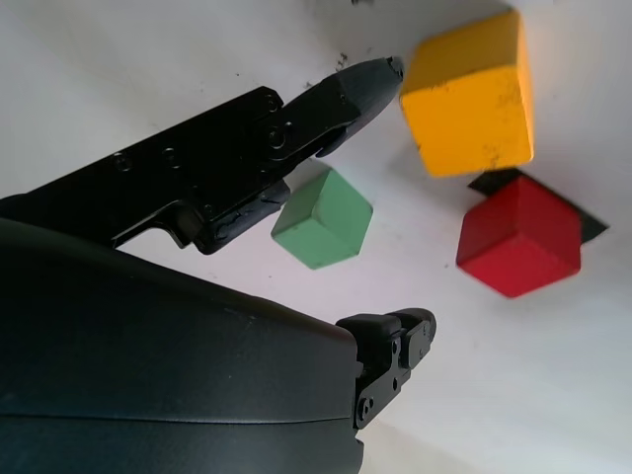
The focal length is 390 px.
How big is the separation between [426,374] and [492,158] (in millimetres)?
368

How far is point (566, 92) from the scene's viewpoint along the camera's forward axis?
183 mm

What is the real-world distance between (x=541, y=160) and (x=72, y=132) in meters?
0.364

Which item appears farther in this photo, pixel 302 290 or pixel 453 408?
pixel 453 408

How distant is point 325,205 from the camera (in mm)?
258

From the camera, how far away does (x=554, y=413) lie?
43.9 cm

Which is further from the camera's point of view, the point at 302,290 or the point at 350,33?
the point at 302,290

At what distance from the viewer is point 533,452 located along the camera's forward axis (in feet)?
1.784

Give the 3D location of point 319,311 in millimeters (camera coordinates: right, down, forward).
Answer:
(-6, 83, 440)

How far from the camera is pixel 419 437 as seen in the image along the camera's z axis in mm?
667

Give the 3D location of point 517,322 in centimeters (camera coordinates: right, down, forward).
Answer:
(16.9, 7.4, 33.8)

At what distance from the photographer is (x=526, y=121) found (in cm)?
15.4

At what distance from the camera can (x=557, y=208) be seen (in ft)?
0.742

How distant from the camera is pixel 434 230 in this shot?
287 millimetres

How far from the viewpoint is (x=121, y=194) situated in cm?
7.3

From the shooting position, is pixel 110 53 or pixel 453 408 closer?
pixel 110 53

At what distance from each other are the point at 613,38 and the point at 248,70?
18.3 centimetres

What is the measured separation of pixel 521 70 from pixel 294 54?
121 mm

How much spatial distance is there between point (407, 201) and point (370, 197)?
0.026 metres

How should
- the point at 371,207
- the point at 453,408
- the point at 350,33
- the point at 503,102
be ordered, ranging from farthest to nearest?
1. the point at 453,408
2. the point at 371,207
3. the point at 350,33
4. the point at 503,102

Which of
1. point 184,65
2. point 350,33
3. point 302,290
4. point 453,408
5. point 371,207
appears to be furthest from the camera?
point 453,408

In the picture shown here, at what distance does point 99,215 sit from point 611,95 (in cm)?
21.4

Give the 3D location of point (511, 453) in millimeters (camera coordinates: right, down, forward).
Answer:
(280, 324, 576)
